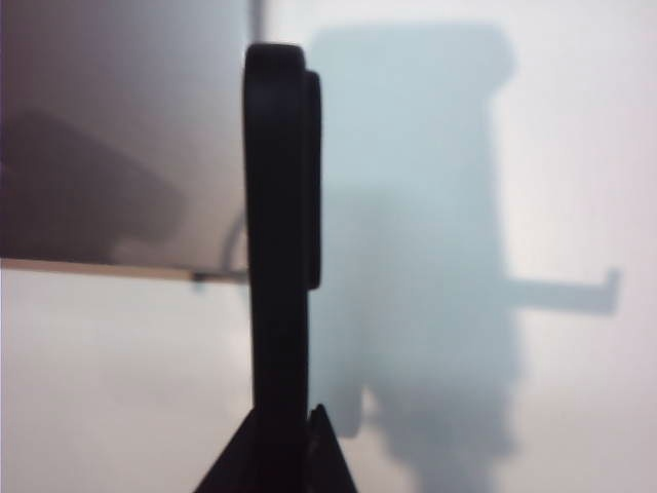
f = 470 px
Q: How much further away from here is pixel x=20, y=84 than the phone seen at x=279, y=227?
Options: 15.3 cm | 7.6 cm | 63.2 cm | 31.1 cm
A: 15.3 cm
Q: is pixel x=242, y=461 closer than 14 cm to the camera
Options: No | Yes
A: Yes
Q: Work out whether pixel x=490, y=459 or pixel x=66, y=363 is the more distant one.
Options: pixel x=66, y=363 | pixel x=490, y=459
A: pixel x=66, y=363
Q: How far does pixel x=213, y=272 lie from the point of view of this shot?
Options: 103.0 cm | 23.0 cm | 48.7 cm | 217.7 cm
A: 23.0 cm
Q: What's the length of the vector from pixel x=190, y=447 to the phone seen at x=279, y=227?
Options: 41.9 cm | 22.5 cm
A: 22.5 cm
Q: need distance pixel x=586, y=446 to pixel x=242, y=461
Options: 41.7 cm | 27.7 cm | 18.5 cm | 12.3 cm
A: 18.5 cm
